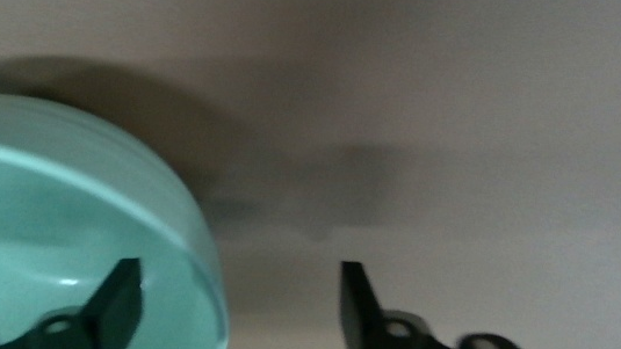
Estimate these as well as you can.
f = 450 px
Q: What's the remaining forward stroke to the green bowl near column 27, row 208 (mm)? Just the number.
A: 8
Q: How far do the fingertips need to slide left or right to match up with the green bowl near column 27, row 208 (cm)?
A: 8.2 left
